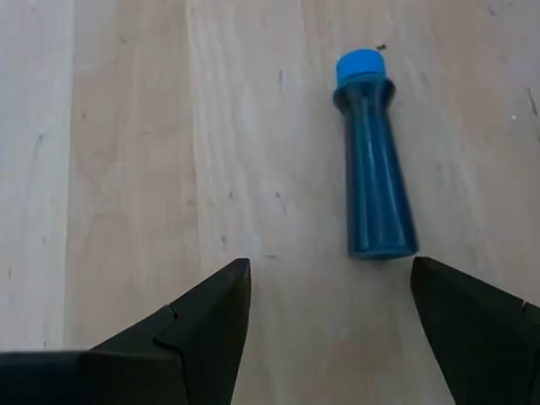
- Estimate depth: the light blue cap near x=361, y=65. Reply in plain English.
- 0.114 m from the camera.
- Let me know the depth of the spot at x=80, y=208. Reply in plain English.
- It's 0.136 m away.
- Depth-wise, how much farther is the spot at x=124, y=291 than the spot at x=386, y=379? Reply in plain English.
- About 0.020 m further away.
